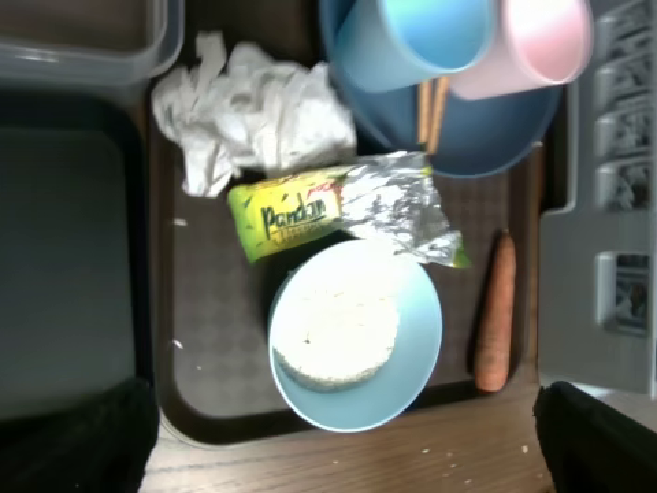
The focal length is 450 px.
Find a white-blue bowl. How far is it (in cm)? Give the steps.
Location: (351, 410)
Edge pixels: (310, 422), (392, 257)
Apparent size = √((392 − 310)² + (422 − 257)²) = 184 px
Actual size ≈ 11.9 cm
Distance from the camera = focal length × actual size / apparent size = 450 × 11.9 / 184 = 29.1 cm
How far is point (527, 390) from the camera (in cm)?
40.7
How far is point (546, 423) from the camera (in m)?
0.092
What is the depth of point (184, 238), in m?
0.270
